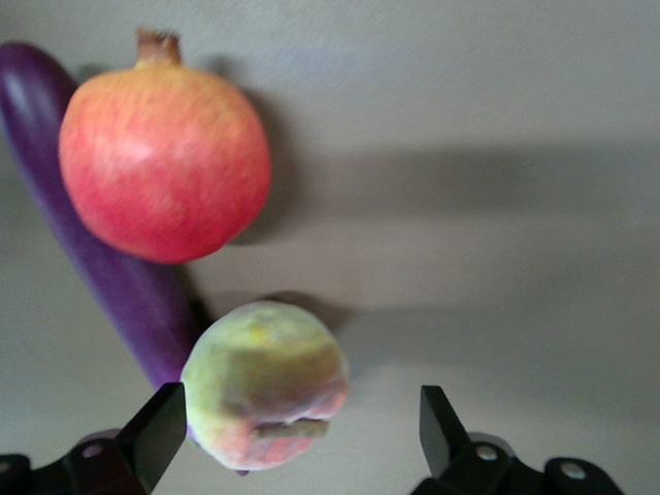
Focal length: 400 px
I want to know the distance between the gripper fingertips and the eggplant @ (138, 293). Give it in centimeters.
9.8 cm.
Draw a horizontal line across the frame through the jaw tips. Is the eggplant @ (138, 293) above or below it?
Above.
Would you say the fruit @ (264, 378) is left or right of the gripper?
Left.
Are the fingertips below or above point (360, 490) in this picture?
Above.
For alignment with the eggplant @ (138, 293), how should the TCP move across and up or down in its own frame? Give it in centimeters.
Left by 8.4 cm, up by 3.4 cm.
